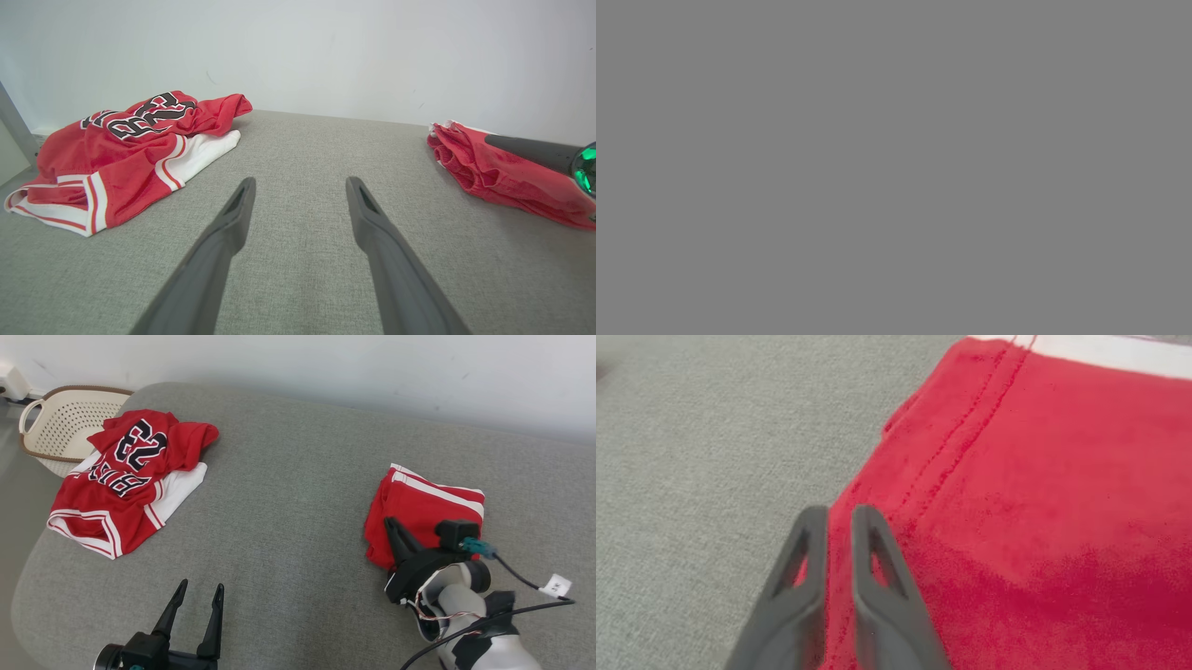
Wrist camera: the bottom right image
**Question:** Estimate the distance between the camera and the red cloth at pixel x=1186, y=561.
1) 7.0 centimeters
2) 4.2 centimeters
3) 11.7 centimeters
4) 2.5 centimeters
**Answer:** 3) 11.7 centimeters

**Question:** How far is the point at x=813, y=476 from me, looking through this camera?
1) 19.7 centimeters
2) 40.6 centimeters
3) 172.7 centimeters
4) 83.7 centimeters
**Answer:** 1) 19.7 centimeters

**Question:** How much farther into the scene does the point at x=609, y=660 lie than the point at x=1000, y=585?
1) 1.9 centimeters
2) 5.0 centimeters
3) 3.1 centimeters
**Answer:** 2) 5.0 centimeters

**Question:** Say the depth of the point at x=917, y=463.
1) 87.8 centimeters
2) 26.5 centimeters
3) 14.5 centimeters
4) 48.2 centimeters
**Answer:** 3) 14.5 centimeters

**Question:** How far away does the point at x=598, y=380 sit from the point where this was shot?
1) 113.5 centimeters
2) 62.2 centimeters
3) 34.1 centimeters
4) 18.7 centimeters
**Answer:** 3) 34.1 centimeters

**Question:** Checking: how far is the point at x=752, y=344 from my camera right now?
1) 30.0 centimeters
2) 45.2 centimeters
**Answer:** 1) 30.0 centimeters

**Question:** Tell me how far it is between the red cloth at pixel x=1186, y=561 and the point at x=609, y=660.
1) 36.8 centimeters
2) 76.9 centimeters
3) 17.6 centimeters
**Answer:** 3) 17.6 centimeters

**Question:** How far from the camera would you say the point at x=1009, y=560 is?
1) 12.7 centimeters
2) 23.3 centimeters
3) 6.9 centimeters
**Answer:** 1) 12.7 centimeters

